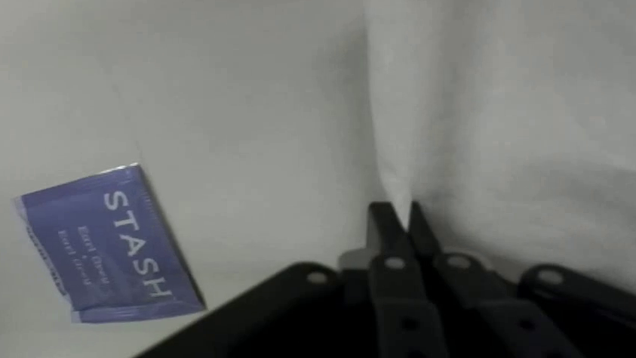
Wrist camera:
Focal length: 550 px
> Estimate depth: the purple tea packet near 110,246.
The distance from the camera to the purple tea packet near 110,246 is 0.230 m.
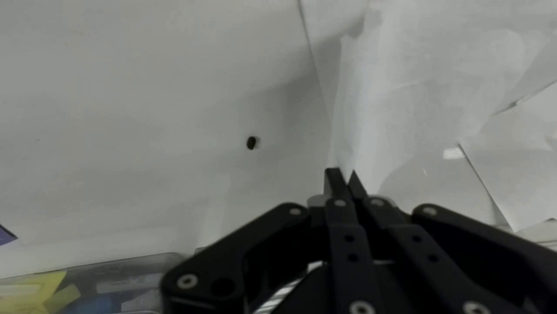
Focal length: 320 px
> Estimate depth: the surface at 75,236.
The distance from the camera to the surface at 75,236 is 0.305 m.
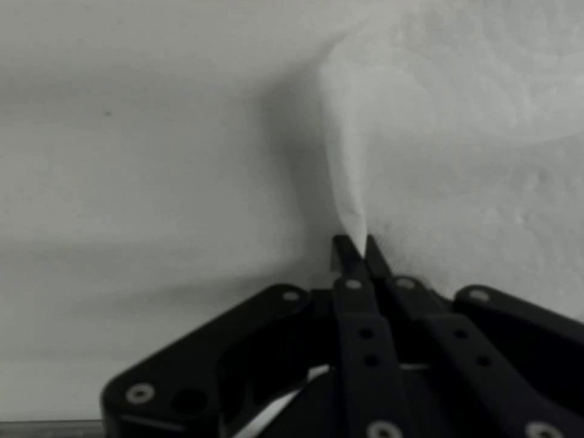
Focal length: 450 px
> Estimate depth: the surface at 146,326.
The distance from the camera to the surface at 146,326 is 0.184 m.
